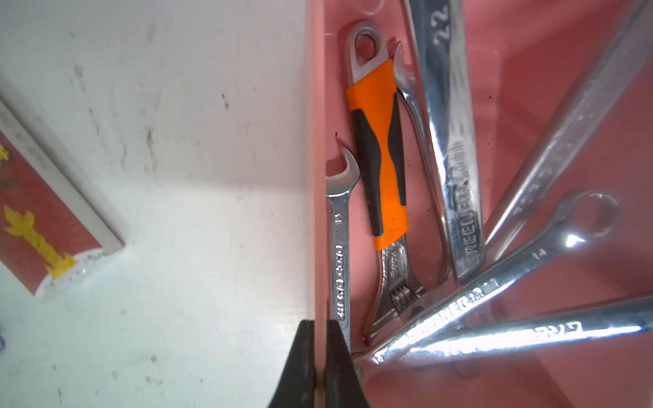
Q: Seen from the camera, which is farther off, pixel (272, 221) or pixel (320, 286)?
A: Pixel (272, 221)
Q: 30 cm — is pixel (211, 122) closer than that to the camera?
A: Yep
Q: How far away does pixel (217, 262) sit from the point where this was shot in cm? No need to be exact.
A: 16 cm
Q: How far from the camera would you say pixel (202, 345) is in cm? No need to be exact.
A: 16 cm
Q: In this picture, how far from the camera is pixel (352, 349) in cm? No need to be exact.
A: 16 cm
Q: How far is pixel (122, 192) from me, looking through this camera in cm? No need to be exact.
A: 14 cm
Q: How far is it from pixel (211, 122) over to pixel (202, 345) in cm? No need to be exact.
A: 14 cm
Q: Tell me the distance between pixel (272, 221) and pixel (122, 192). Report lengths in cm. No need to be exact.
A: 9 cm
